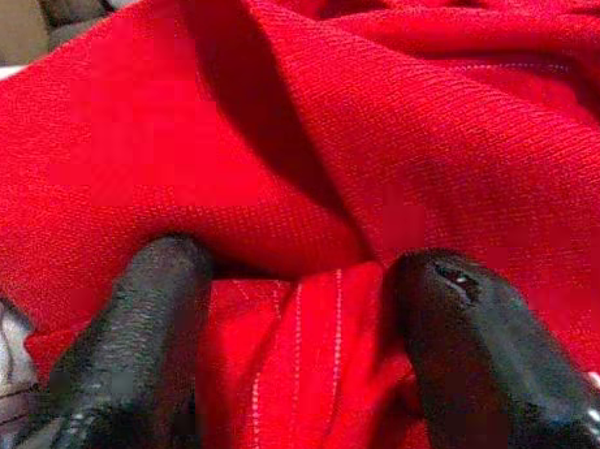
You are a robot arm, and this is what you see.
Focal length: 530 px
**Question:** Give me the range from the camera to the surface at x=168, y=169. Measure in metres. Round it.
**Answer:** 0.10 m

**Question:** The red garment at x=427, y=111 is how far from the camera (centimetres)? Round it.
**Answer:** 9 cm

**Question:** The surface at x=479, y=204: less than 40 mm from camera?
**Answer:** no

